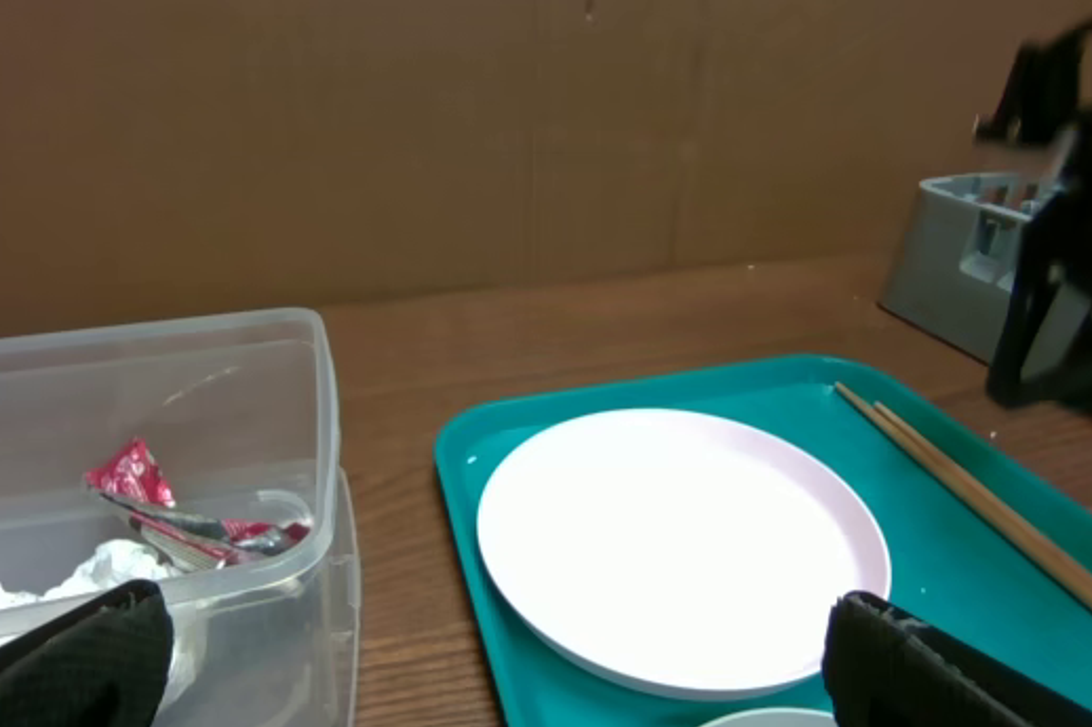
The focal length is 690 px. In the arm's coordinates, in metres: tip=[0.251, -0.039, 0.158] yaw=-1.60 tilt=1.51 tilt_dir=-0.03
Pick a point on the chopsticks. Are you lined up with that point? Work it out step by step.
Chopsticks: pixel (1006, 523)
Spot straight below the gripper: below the picture
Offset right in the picture ≈ 0.253 m
Offset up in the picture ≈ 0.196 m
Picture right, in the arm's axes = (cos(yaw), sin(yaw)) = (cos(-1.60), sin(-1.60)) = (-0.029, -1.000)
Picture up, in the arm's axes = (-sin(yaw), cos(yaw)) = (1.000, -0.029)
Move = offset right × picture right + offset up × picture up = 0.253 × (-0.029, -1.000) + 0.196 × (1.000, -0.029) = (0.189, -0.259) m
New position = tip + move = (0.251, -0.039) + (0.189, -0.259) = (0.440, -0.298) m
Length of the move = √(0.189² + (-0.259)²) = 0.321 m
Lined up (within 0.02 m)? 0.321 ≥ 0.02, so no
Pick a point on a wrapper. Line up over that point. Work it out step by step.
Wrapper: pixel (138, 481)
Spot straight below the gripper: below the picture
Offset right in the picture ≈ -0.176 m
Offset up in the picture ≈ 0.193 m
Picture right, in the arm's axes = (cos(yaw), sin(yaw)) = (cos(-1.60), sin(-1.60)) = (-0.029, -1.000)
Picture up, in the arm's axes = (-sin(yaw), cos(yaw)) = (1.000, -0.029)
Move = offset right × picture right + offset up × picture up = -0.176 × (-0.029, -1.000) + 0.193 × (1.000, -0.029) = (0.198, 0.170) m
New position = tip + move = (0.251, -0.039) + (0.198, 0.170) = (0.449, 0.131) m
Length of the move = √(0.198² + 0.170²) = 0.261 m
Lined up already (within 0.02 m)? 0.261 ≥ 0.02, so no
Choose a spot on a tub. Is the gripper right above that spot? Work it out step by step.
Tub: pixel (247, 395)
Spot straight below the gripper: below the picture
Offset right in the picture ≈ -0.131 m
Offset up in the picture ≈ 0.233 m
Picture right, in the arm's axes = (cos(yaw), sin(yaw)) = (cos(-1.60), sin(-1.60)) = (-0.029, -1.000)
Picture up, in the arm's axes = (-sin(yaw), cos(yaw)) = (1.000, -0.029)
Move = offset right × picture right + offset up × picture up = -0.131 × (-0.029, -1.000) + 0.233 × (1.000, -0.029) = (0.237, 0.124) m
New position = tip + move = (0.251, -0.039) + (0.237, 0.124) = (0.488, 0.085) m
Length of the move = √(0.237² + 0.124²) = 0.267 m
Lined up (within 0.02 m)? 0.267 ≥ 0.02, so no
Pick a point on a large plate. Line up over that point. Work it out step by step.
Large plate: pixel (679, 544)
Spot straight below the gripper: below the picture
Offset right in the picture ≈ 0.087 m
Offset up in the picture ≈ 0.186 m
Picture right, in the arm's axes = (cos(yaw), sin(yaw)) = (cos(-1.60), sin(-1.60)) = (-0.029, -1.000)
Picture up, in the arm's axes = (-sin(yaw), cos(yaw)) = (1.000, -0.029)
Move = offset right × picture right + offset up × picture up = 0.087 × (-0.029, -1.000) + 0.186 × (1.000, -0.029) = (0.183, -0.092) m
New position = tip + move = (0.251, -0.039) + (0.183, -0.092) = (0.434, -0.131) m
Length of the move = √(0.183² + (-0.092)²) = 0.205 m
Lined up already (within 0.02 m)? 0.205 ≥ 0.02, so no
